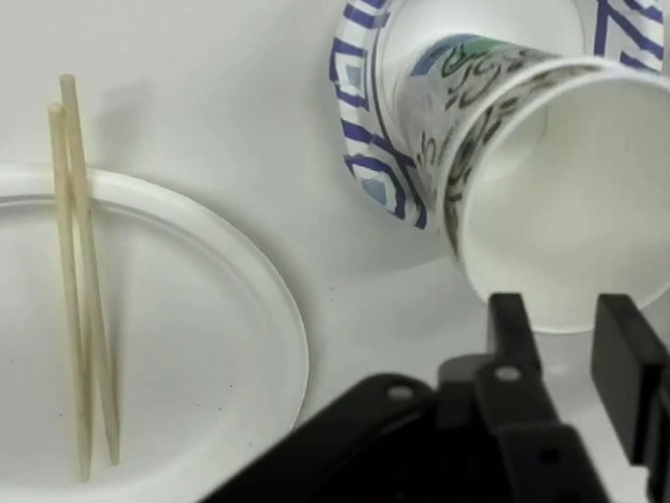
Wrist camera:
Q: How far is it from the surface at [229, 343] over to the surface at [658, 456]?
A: 284 millimetres
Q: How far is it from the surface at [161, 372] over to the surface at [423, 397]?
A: 291 millimetres
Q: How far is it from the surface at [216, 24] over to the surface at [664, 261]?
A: 198 millimetres
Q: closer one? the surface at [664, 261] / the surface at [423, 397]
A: the surface at [423, 397]
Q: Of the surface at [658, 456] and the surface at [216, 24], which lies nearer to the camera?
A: the surface at [658, 456]
